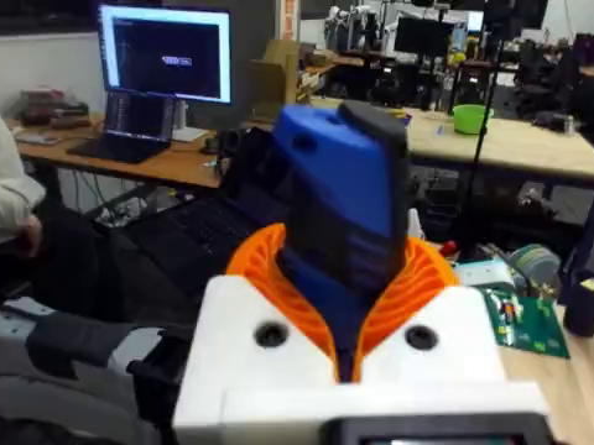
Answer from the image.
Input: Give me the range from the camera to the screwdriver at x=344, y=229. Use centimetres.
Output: 16.0 centimetres
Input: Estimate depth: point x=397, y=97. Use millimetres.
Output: 2787 millimetres
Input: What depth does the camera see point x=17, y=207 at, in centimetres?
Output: 141.1 centimetres
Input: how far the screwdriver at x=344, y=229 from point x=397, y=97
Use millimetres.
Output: 2812 millimetres
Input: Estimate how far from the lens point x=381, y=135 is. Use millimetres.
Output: 144 millimetres
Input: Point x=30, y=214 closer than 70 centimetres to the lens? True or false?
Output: false
